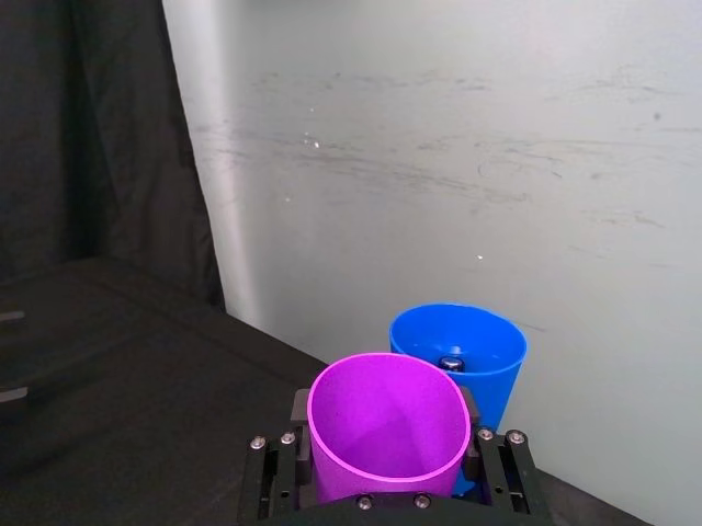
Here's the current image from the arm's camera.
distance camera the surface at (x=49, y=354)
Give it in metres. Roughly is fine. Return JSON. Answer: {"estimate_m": 0.50}
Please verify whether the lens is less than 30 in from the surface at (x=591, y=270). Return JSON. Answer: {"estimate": true}
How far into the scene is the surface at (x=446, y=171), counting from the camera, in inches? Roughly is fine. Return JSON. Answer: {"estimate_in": 25}
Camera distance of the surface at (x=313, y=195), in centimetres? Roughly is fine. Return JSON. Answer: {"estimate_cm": 82}
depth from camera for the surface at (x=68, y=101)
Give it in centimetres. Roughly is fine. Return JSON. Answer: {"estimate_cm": 70}
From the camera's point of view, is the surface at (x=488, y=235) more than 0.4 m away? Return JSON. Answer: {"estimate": true}
